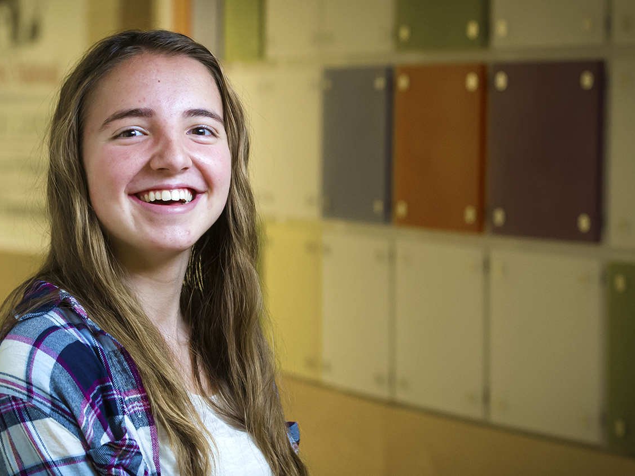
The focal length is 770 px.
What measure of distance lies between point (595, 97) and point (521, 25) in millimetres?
425

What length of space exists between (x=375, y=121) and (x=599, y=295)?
1.23m

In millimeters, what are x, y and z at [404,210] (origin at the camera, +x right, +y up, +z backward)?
(383, 121, -3407)

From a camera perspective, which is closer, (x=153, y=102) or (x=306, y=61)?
(x=153, y=102)

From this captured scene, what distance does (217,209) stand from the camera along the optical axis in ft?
4.29

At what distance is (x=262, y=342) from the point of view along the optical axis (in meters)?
1.53

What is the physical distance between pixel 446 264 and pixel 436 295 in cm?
14

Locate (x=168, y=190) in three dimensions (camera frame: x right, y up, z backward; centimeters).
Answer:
(-24, 7, -121)

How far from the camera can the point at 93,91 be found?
4.06 ft

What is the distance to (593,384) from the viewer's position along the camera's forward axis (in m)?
2.94

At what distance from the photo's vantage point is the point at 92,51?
4.16ft

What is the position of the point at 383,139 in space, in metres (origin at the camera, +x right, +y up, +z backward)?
(0.30, 0.45, -3.47)

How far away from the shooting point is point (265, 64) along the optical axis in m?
3.87

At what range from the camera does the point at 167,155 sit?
1.20 metres

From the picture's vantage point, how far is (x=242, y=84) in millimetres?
3962

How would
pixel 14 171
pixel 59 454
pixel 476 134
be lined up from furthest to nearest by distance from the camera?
pixel 14 171
pixel 476 134
pixel 59 454

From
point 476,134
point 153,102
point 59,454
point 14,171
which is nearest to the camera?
point 59,454

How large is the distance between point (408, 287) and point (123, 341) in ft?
7.86

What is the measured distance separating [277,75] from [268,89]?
0.09 metres

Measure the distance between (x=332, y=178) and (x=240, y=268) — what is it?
85.9 inches

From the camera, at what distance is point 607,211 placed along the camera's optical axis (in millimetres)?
2879

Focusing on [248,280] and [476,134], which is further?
[476,134]

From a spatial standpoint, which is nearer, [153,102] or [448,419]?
[153,102]
